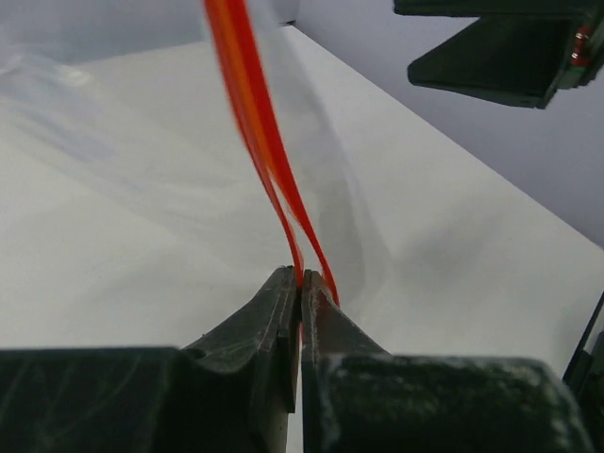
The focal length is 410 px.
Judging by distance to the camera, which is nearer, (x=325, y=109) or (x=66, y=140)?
(x=66, y=140)

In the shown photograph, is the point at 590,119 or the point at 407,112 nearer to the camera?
the point at 590,119

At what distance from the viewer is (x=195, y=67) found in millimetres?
632

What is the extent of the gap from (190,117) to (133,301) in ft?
0.925

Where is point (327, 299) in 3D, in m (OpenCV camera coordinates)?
(0.007, 0.020, 0.109)

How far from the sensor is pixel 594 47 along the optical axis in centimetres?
18.4

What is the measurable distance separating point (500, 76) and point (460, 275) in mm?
301

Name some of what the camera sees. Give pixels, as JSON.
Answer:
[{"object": "zipper", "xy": [253, 123]}]

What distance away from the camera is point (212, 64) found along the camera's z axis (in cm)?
64.9

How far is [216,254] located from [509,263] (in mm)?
366

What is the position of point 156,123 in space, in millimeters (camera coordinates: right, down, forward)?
(-186, -132, 527)

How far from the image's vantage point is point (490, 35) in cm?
22.9

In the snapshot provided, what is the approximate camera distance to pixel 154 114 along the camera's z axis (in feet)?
1.765

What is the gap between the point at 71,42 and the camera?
593mm

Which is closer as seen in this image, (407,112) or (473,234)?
(473,234)

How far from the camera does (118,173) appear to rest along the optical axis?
45.7 centimetres

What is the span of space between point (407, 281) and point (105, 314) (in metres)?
0.304

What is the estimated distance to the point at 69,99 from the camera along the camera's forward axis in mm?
518
